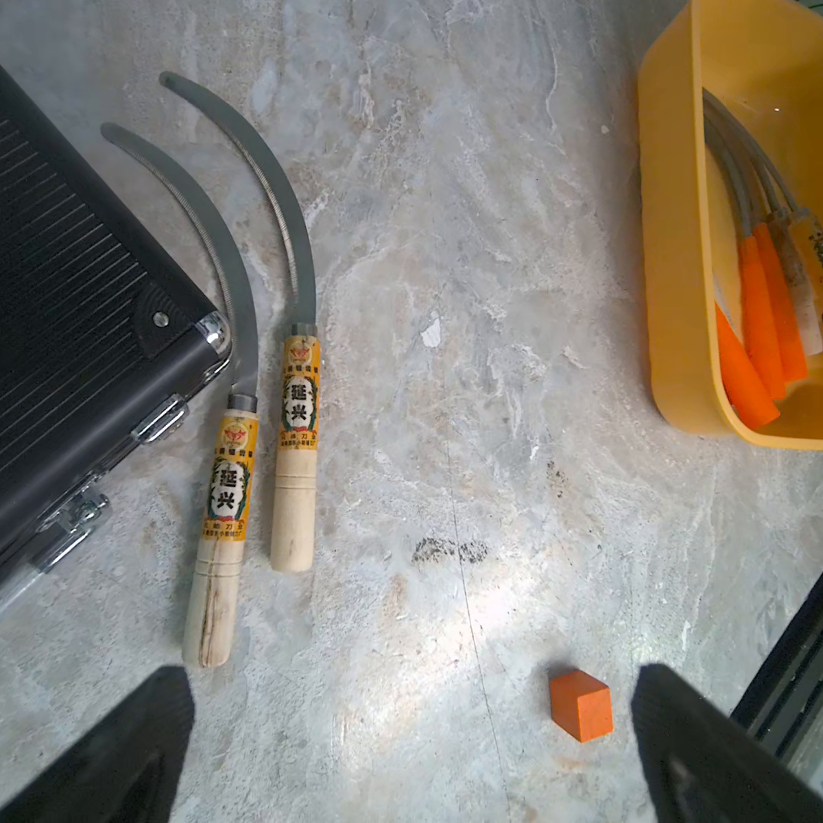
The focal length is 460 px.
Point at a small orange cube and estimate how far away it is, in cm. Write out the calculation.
Position in the image: (581, 695)
Edge pixels: (551, 710), (610, 701)
Size in the image = sqrt((610 - 551)^2 + (710 - 701)^2) = 60 px
Actual size: about 4.1 cm
Depth = focal length * actual size / size in the image = 460 * 4.1 / 60 = 31.4 cm
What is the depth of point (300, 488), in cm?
26.3
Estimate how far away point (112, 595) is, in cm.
24.6
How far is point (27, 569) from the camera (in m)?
0.22
